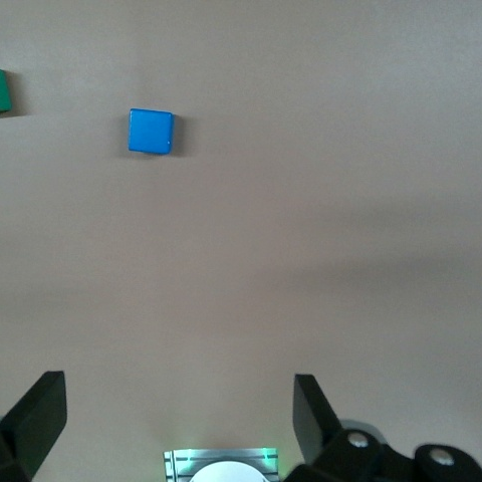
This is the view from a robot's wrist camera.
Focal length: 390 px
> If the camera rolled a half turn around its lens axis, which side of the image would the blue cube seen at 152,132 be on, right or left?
right
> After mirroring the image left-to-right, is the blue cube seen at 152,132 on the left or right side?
right
